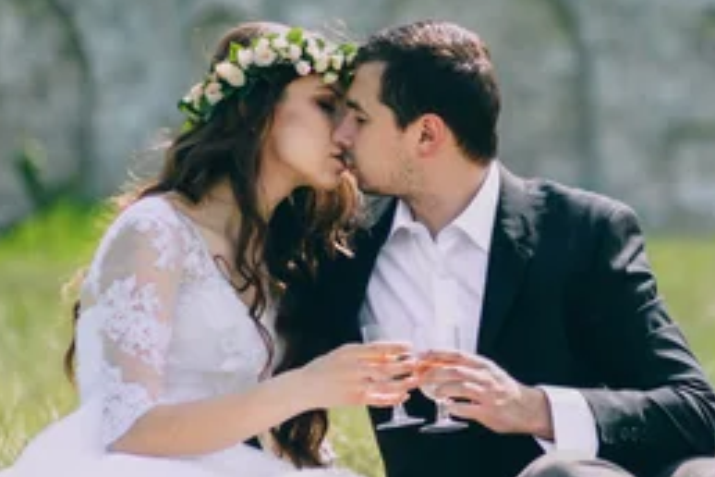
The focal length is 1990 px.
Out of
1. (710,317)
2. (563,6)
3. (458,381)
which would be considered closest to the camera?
(458,381)

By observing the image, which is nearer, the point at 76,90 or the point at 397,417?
the point at 397,417

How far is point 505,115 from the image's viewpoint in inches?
970

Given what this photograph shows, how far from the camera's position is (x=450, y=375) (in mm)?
5541

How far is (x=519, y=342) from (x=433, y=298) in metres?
0.30

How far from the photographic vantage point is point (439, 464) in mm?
6118

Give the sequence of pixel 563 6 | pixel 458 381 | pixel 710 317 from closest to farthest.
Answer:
pixel 458 381, pixel 710 317, pixel 563 6

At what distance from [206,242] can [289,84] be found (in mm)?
543

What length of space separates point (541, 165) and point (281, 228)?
18.6 metres

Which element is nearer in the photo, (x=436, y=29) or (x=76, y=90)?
(x=436, y=29)

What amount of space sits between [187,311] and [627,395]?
1337mm

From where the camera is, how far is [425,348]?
239 inches

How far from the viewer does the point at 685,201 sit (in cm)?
2436

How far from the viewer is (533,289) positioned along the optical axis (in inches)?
239

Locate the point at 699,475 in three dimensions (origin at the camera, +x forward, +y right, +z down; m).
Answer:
(5.82, 1.01, 0.70)

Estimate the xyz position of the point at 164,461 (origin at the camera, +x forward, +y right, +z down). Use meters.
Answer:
(5.60, -0.53, 0.62)

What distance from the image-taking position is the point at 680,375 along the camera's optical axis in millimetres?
5994

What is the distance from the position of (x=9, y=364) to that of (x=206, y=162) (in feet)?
16.3

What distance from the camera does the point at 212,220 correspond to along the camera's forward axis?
6227 millimetres

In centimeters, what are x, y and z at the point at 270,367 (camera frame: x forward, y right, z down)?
(620, -27, 40)

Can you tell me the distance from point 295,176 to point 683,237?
57.8 feet

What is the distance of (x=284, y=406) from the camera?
554 cm

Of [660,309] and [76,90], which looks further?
[76,90]
